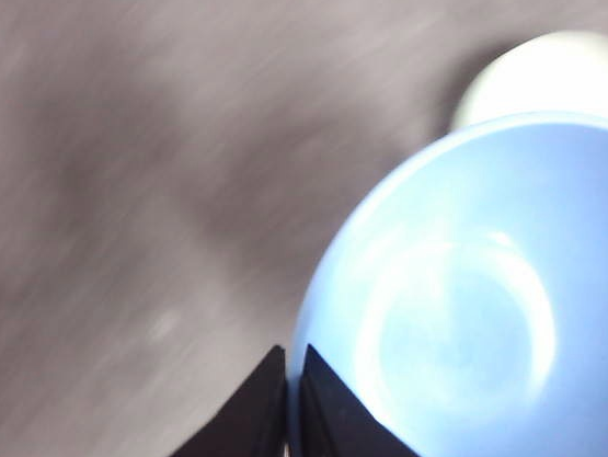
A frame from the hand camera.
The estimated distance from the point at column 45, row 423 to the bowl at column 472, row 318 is 19.9 centimetres.
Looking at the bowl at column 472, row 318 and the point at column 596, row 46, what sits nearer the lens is the bowl at column 472, row 318.
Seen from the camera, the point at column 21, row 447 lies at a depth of 22.6 centimetres.
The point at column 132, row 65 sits 28.4 centimetres from the camera.
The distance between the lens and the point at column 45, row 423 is 23.1 centimetres.
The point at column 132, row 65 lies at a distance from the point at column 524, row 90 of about 26.0 centimetres.
